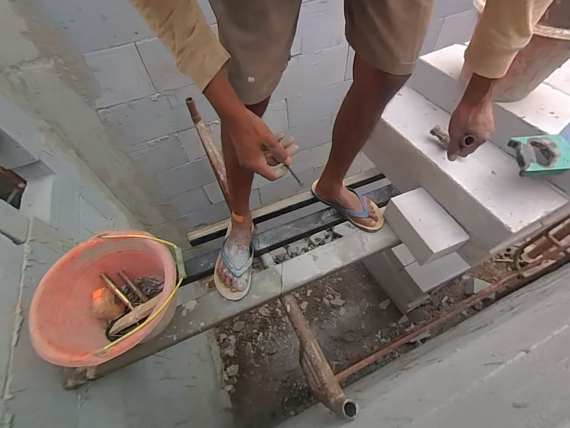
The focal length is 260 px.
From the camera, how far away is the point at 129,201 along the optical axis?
1.62 metres

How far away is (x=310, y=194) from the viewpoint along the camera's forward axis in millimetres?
981

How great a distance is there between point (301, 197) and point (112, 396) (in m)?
0.91

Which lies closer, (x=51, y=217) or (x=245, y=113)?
(x=245, y=113)

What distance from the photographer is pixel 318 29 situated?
1303 mm

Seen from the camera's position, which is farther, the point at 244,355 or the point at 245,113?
the point at 244,355

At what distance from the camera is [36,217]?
33.78 inches

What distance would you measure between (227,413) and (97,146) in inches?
87.42

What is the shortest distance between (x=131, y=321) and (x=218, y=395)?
6.529ft

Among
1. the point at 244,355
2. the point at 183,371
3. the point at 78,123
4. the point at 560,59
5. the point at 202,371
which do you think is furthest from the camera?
the point at 244,355

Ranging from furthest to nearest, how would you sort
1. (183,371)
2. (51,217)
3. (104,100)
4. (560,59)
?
(183,371)
(104,100)
(51,217)
(560,59)

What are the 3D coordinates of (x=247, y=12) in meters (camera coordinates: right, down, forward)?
(-0.058, -0.309, 0.404)

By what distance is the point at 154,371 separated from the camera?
1.25 metres

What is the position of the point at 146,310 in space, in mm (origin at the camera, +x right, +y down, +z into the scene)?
(-338, 236, 643)

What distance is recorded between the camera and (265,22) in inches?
16.34

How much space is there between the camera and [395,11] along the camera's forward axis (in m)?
0.41

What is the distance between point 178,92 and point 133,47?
235 mm

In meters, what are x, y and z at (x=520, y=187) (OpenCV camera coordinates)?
(0.637, -0.072, 0.713)

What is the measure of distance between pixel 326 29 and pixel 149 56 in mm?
835

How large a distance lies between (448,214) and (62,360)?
3.304 feet

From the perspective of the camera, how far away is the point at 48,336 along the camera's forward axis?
580mm

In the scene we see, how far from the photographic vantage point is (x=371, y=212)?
35.15 inches

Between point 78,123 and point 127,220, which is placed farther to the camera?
point 127,220
